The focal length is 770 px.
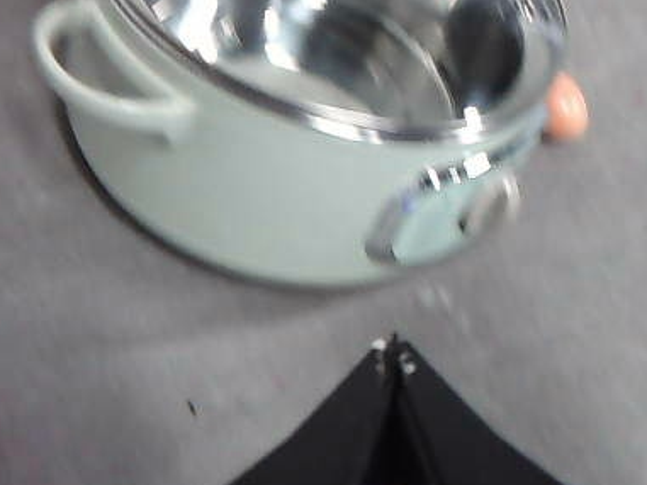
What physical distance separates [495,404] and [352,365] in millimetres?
81

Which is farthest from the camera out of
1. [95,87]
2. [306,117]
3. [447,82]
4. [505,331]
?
[447,82]

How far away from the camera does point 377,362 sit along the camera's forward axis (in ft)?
0.400

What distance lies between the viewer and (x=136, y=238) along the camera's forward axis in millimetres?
413

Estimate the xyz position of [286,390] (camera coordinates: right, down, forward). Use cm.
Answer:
(-1.8, 7.3, 38.5)

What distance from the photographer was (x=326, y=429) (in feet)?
0.323

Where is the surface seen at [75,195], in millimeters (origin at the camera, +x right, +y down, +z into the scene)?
(-129, -25, 419)

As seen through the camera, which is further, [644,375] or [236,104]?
[644,375]

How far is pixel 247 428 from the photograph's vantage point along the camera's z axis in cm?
36.9

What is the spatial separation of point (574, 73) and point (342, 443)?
58.1 cm

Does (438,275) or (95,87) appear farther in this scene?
(438,275)

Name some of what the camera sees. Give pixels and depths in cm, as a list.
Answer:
- egg [568,109]: 54.3 cm
- pot [260,170]: 32.7 cm

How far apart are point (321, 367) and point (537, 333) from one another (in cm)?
13.6

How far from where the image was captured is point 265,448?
0.366 metres

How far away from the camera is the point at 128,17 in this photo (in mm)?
315

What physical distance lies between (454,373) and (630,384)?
0.373 feet

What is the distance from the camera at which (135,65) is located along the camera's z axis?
12.48 inches

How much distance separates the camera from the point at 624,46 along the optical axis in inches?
25.97
